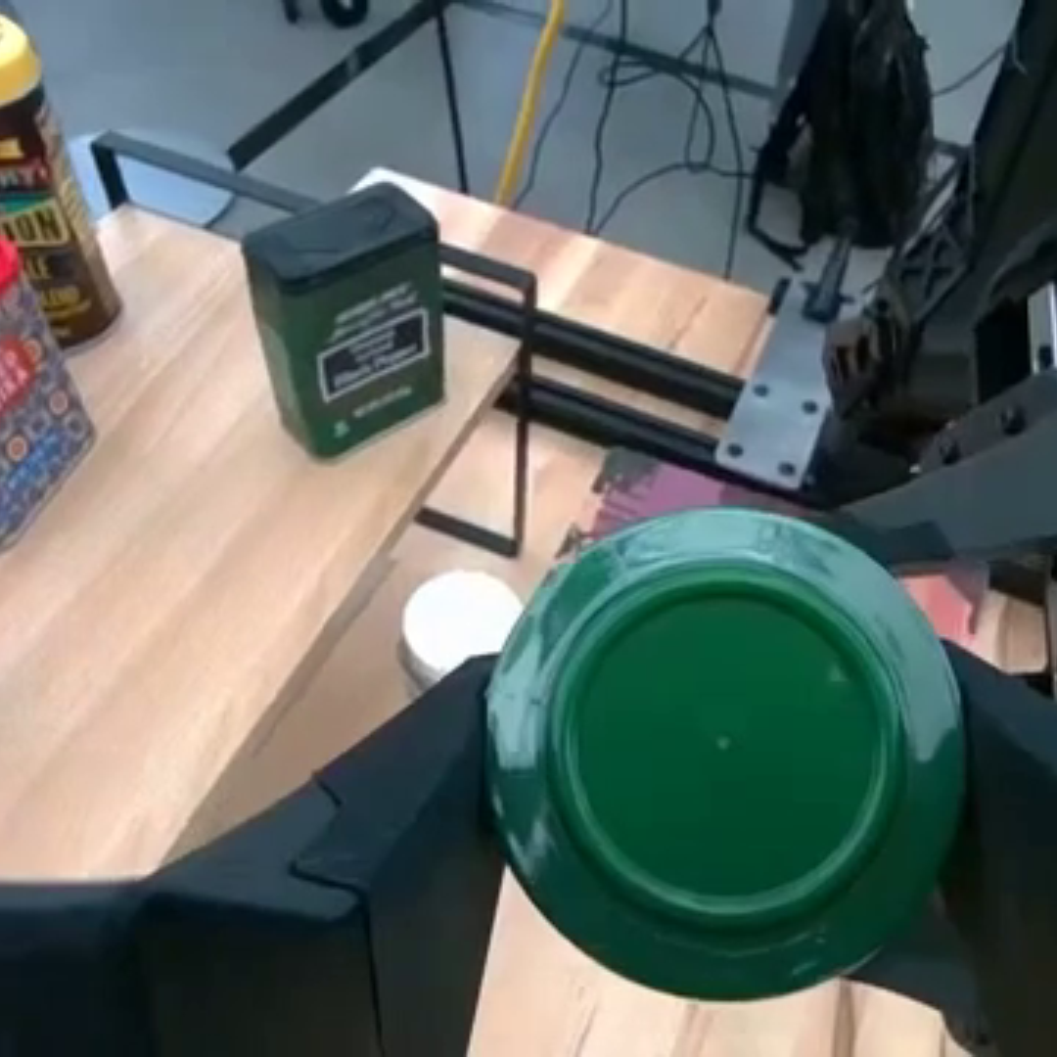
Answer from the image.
Prompt: Which is the shorter object by length in real life, the dark green tin at (342, 262) or the green lid?
Response: the green lid

Prompt: Should the dark green tin at (342, 262) go down or up in the frame in order to reach the green lid?
Response: down

Prompt: Determine whether the green lid must move left or right to become horizontally centred in the image.
Response: left

Prompt: With the dark green tin at (342, 262) as reference, answer right or left: where is the green lid in the image?
Response: right

Prompt: So to get the green lid to the dark green tin at (342, 262), are we moving it closer to the camera or farther from the camera?
Response: farther

